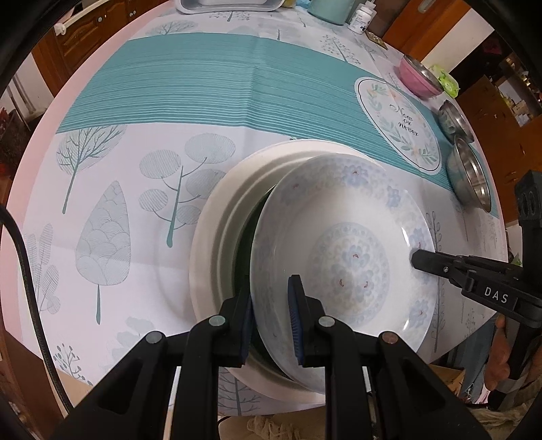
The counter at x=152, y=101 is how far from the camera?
16.6 cm
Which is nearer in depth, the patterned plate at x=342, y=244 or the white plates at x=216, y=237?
the white plates
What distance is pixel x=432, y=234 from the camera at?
21.1 cm
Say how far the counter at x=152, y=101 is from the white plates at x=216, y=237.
17.2 cm
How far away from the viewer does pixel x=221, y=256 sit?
13.1 cm
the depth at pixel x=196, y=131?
16.8 cm
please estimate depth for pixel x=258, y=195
15.1 cm
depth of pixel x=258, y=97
19.4 cm
